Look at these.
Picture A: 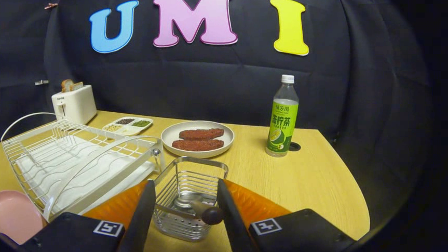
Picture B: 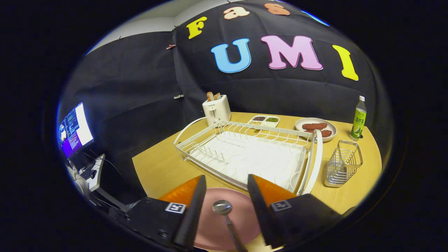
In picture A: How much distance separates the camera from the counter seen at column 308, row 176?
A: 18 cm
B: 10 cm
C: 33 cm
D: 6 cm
C
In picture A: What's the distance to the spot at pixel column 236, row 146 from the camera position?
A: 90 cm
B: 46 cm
B
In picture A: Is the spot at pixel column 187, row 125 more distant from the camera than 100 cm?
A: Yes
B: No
B
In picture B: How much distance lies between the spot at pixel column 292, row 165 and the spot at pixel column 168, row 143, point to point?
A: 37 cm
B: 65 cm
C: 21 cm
B
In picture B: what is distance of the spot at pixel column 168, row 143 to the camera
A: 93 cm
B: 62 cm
B
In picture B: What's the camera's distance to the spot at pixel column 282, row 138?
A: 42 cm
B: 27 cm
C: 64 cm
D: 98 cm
A
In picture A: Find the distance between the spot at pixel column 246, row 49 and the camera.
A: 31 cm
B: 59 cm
B
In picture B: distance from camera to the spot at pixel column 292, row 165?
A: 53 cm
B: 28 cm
B
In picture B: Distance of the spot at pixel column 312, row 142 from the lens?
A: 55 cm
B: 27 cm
B
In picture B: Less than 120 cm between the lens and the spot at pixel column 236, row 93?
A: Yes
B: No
A
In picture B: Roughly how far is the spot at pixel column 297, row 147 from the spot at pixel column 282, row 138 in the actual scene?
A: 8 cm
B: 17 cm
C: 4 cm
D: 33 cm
A
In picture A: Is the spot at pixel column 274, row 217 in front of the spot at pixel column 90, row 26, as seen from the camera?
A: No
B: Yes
B
